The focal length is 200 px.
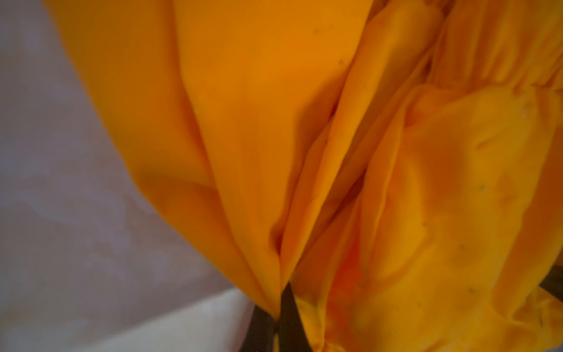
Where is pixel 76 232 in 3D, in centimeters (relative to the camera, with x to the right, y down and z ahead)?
(-7.4, 1.9, 7.3)

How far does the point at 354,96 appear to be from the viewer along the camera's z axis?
6.6cm

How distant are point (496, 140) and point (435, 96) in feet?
0.073

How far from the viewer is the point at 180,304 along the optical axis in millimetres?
91

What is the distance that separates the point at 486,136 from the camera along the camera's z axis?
0.060 meters

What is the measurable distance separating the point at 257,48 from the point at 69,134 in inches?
2.71

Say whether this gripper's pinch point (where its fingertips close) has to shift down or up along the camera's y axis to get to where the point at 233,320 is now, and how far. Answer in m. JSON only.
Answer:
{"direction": "down", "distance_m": 0.018}

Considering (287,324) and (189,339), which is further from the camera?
(189,339)

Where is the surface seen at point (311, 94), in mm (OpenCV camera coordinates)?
(13, -27, 70)

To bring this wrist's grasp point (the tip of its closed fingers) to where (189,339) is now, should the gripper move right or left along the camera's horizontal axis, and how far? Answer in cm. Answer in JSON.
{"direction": "left", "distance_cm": 4.1}

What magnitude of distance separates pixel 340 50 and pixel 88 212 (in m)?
0.105

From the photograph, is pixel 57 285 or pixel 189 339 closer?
pixel 57 285

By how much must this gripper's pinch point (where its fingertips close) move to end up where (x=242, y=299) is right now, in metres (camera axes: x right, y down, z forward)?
(-0.016, 0.008, 0.007)

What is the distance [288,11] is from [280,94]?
0.023 m

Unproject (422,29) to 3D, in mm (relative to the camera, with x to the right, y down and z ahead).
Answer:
(49, -46, 66)

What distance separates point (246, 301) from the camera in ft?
0.333

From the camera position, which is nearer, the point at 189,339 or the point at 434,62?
the point at 434,62

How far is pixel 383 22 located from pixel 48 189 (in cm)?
12.5

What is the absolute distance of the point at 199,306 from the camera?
0.308 ft

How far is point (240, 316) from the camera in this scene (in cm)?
10.2

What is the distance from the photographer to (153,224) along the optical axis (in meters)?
0.081

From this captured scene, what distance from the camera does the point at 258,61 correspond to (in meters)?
0.064

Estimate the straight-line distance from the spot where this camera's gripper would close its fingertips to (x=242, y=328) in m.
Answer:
0.031

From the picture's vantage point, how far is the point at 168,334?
9.2 centimetres
